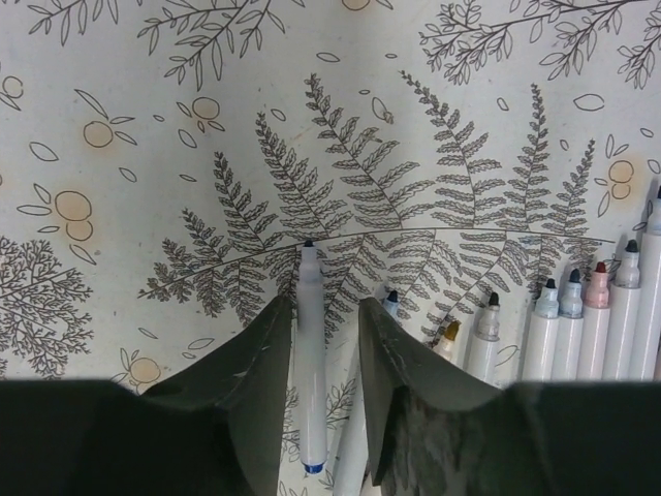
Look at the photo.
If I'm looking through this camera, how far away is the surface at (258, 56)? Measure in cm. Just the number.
13.5
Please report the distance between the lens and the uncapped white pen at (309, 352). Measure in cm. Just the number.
15.8
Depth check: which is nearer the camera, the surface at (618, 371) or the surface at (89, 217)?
surface at (89, 217)
